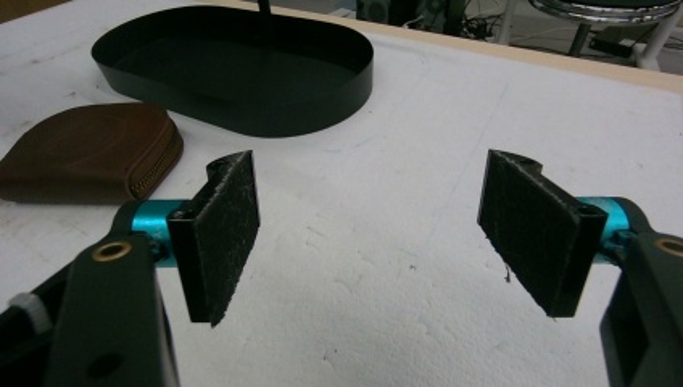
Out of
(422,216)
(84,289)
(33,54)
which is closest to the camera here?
(84,289)

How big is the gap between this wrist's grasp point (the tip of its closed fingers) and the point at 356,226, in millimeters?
92

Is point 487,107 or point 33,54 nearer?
point 487,107

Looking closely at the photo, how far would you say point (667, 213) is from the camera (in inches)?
7.68

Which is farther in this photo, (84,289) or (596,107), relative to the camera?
(596,107)

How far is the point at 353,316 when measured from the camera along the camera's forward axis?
16.6cm

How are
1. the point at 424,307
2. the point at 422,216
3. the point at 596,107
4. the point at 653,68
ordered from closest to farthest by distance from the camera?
the point at 424,307, the point at 422,216, the point at 596,107, the point at 653,68

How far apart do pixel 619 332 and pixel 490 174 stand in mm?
51

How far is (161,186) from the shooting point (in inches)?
9.42

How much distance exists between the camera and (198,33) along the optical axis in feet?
1.357

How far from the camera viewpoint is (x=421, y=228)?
0.200 metres

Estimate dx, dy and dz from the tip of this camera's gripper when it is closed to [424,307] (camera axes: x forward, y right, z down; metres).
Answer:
(0.055, 0.031, 0.046)

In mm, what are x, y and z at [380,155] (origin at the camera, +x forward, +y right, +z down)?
(247, 29, -27)

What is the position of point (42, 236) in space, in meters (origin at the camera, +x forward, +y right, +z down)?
(0.215, -0.184, 0.026)

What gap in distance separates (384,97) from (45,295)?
10.70 inches

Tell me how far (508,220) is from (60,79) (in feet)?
1.478

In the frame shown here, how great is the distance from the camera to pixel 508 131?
256 mm

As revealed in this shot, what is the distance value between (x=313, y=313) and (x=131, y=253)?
11.2 cm

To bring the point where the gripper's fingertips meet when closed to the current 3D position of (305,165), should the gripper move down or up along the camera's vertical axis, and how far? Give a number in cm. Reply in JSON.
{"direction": "up", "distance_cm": 2.8}

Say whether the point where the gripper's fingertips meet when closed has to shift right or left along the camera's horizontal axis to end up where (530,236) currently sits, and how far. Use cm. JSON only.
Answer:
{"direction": "right", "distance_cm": 3.9}

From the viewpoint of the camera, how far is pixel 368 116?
281mm

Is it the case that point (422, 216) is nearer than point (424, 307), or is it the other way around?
point (424, 307)

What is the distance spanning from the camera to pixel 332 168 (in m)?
0.240

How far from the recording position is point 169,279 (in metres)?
0.187

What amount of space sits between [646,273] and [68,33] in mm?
620

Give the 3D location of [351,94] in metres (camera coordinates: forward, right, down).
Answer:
(0.271, 0.009, -0.077)

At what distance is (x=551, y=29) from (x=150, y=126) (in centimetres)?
211.5
